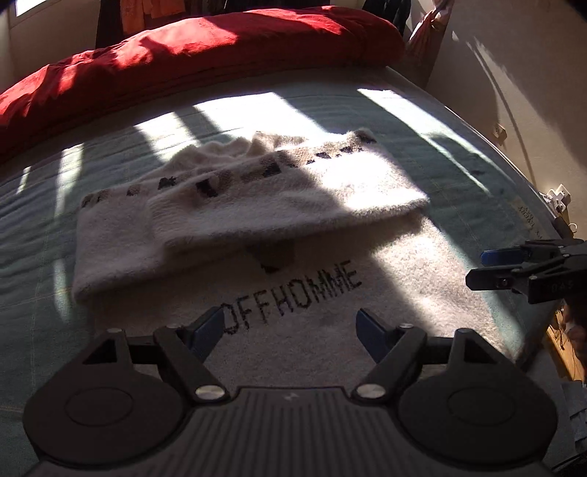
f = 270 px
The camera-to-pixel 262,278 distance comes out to 28.2 centimetres.
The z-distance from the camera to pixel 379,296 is 28.2 centimetres.
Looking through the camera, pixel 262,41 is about 58.1 centimetres away.
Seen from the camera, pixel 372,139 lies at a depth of 42.4 centimetres.
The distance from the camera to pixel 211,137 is 45.3 centimetres.
